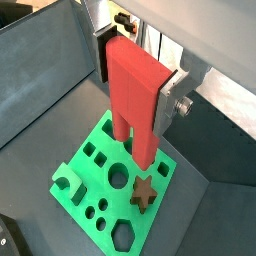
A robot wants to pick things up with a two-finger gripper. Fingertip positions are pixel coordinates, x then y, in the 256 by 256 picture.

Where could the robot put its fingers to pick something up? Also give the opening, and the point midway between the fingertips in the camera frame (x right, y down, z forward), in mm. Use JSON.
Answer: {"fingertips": [[68, 164], [75, 207]], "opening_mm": 80, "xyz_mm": [-122, 99, 357]}

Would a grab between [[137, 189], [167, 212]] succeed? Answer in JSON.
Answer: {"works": false, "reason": "finger_hits_object"}

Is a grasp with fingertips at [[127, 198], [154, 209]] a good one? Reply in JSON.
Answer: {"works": true}

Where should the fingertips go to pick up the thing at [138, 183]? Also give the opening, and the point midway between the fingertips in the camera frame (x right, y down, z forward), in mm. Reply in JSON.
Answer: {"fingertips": [[128, 184], [158, 206]], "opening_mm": 75, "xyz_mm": [40, 114, 352]}

